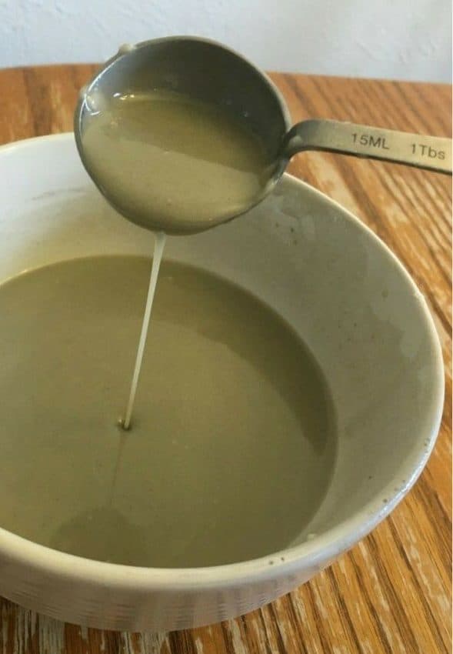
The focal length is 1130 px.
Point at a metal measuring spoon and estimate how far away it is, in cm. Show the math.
Location: (249, 104)
Edges: (92, 79), (449, 162)
Span in pixels = √((449 − 92)² + (162 − 79)²) = 367 px
True span ≈ 7.7 cm
Depth = focal length × true span / span in pixels = 1130 × 7.7 / 367 = 23.7 cm
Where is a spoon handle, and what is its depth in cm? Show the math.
Location: (370, 144)
Edges: (288, 133), (450, 155)
Span in pixels = √((450 − 288)² + (155 − 133)²) = 163 px
True span ≈ 3.0 cm
Depth = focal length × true span / span in pixels = 1130 × 3.0 / 163 = 20.8 cm
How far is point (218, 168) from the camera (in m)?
0.23
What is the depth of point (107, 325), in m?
0.27
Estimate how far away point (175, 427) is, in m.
0.25
